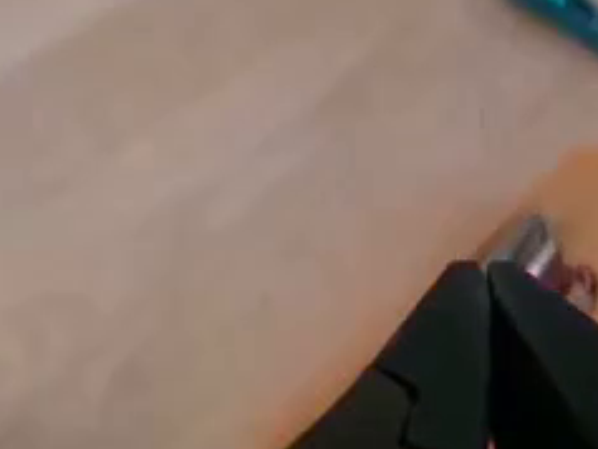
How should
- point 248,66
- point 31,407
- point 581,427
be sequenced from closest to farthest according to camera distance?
point 581,427 < point 31,407 < point 248,66

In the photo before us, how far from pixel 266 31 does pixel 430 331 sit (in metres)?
0.282

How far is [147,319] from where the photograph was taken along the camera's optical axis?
12.19 inches

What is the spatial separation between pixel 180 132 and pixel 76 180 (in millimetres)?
43

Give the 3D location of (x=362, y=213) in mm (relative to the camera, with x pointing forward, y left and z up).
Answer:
(342, -27, 5)

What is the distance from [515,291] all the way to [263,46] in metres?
0.268

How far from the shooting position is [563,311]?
0.088m

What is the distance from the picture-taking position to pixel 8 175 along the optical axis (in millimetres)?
308

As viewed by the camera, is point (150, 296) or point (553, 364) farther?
point (150, 296)

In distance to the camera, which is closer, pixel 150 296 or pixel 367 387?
pixel 367 387

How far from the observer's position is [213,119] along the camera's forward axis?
0.333 metres

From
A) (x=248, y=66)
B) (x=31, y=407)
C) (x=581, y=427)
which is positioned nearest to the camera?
(x=581, y=427)

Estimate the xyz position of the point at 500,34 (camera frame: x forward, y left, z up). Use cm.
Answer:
(38.3, -9.8, 9.2)

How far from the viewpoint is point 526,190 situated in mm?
366

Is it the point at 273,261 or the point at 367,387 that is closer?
the point at 367,387

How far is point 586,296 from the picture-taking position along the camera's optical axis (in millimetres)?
356

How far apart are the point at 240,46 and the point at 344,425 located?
0.960 ft

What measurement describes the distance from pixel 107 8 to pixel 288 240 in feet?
0.386

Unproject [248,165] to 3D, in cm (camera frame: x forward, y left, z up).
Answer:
(33.3, 1.9, 2.4)

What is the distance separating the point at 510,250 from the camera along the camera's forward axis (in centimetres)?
33.9

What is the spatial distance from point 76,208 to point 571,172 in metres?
0.220

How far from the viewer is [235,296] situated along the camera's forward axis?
1.051 feet

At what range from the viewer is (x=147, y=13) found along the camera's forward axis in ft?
1.099
